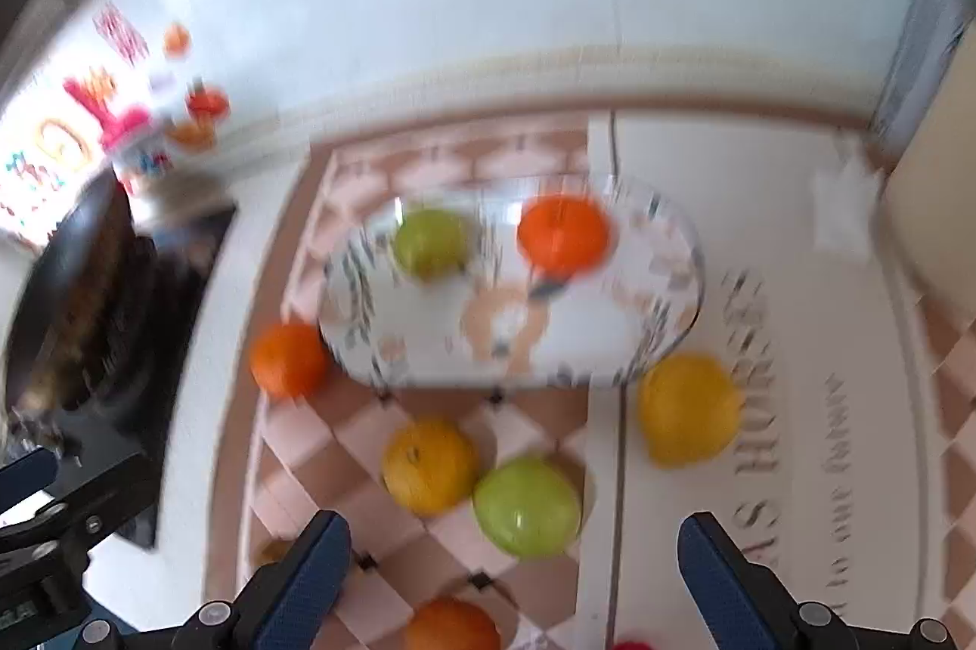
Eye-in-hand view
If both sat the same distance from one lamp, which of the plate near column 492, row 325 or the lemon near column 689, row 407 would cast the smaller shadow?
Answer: the lemon
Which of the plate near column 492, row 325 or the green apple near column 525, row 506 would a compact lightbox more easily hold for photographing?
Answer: the green apple
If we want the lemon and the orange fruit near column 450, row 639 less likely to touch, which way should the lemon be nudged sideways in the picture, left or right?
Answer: right
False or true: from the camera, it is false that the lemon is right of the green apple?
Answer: false
